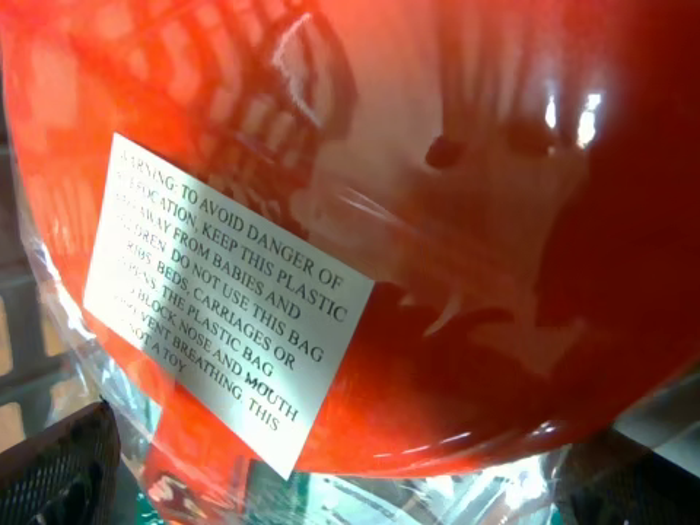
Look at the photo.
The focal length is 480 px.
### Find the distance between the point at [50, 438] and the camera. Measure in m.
It's about 0.074 metres away.

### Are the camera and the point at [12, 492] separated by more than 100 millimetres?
No.

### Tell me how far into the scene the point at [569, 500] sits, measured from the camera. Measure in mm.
Depth: 87 millimetres.

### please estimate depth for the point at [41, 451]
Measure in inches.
Looks like 2.8 inches.

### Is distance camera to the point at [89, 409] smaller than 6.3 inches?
Yes.

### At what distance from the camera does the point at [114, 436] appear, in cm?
The point at [114, 436] sits about 9.4 centimetres away.

